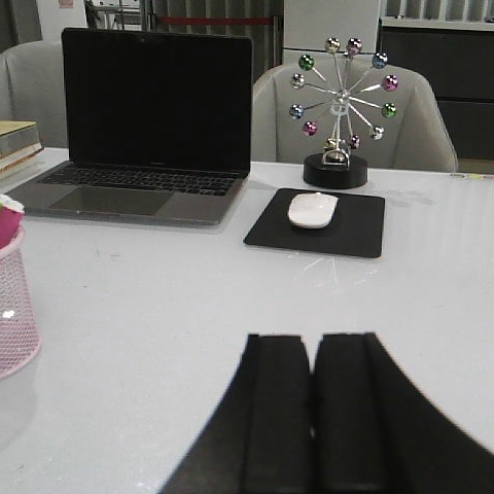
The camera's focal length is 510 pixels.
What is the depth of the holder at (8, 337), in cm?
38.8
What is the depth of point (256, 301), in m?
0.49
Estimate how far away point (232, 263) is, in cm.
55.3
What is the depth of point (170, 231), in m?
0.62
